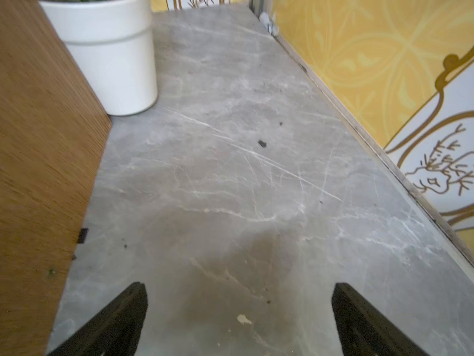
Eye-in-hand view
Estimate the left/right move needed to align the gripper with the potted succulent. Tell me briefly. Maybe 101 mm to the left.
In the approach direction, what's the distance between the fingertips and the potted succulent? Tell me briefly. 114 mm in the pointing direction.
